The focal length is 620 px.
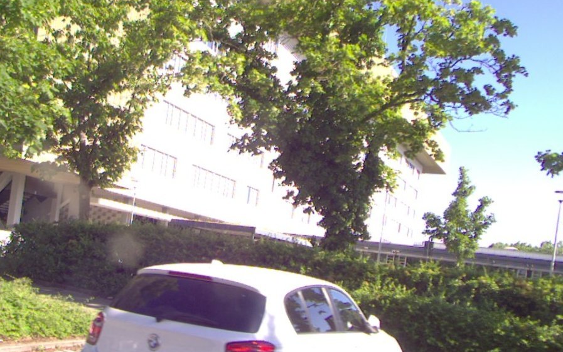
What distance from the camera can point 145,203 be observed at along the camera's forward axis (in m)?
46.0

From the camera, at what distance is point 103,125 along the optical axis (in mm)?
16033

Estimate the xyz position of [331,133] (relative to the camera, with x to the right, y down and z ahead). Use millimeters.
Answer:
(1041, -855, 13992)

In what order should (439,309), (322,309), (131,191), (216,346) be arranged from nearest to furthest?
(216,346) < (322,309) < (439,309) < (131,191)

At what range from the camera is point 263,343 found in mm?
4056

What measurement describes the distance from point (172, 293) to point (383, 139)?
30.9ft

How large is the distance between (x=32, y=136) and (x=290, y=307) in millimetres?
4311

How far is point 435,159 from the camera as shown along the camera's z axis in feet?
49.1

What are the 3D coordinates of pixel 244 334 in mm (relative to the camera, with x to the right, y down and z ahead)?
(-247, 1011, 4025)

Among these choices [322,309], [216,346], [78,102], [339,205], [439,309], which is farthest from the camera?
[78,102]

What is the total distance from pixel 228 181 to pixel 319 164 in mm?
42460

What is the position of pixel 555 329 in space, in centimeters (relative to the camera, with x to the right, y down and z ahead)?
(442, 245, 1058)

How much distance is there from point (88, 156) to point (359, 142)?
7466mm

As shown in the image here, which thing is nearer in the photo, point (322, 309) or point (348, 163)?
point (322, 309)

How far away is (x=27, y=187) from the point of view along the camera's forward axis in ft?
124

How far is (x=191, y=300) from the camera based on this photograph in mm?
4867

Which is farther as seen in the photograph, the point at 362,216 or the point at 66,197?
the point at 66,197

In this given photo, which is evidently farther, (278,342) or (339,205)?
(339,205)

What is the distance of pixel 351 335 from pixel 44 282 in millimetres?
11559

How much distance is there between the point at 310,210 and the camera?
1398 cm

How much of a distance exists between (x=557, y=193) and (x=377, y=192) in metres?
16.8

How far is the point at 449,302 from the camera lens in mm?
12601

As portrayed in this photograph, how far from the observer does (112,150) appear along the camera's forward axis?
57.5 ft
